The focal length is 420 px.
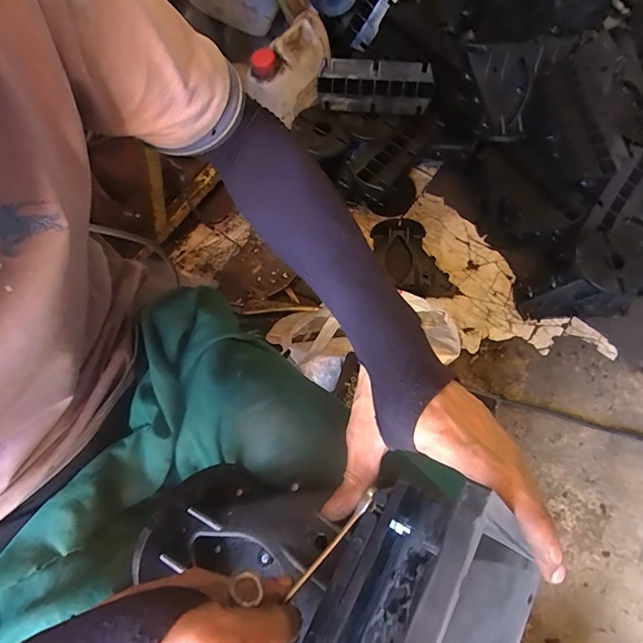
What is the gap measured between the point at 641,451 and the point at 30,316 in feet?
3.004

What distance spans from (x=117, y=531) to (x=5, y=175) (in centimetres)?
30.1

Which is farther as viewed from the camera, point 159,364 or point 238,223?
point 238,223

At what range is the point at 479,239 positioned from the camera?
2.968 feet

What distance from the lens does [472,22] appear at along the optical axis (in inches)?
31.37

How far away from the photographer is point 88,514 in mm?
365

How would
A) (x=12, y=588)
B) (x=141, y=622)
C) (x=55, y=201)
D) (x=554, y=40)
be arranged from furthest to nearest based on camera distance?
1. (x=554, y=40)
2. (x=12, y=588)
3. (x=55, y=201)
4. (x=141, y=622)

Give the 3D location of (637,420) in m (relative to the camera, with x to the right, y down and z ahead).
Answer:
(0.570, 0.180, 0.766)

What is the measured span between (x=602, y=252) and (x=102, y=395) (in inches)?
31.21

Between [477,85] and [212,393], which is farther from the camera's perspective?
[477,85]

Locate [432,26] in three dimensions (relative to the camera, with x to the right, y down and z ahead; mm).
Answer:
(207, -551, 793)

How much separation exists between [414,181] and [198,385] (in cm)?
76.4

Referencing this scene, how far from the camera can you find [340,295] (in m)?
0.310

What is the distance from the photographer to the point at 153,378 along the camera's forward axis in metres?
0.395

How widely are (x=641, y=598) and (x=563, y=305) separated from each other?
1.632 feet

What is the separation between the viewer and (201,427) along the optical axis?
381mm

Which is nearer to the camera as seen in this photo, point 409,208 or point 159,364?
point 159,364

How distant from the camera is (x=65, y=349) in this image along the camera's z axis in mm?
315

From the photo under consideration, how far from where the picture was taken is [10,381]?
28.0cm

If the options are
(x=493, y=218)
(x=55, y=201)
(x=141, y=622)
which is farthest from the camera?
(x=493, y=218)

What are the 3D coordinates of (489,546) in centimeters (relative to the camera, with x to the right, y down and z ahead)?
(11.4, 15.3, 28.8)

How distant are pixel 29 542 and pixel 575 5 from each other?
3.254 feet

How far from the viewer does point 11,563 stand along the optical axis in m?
0.350
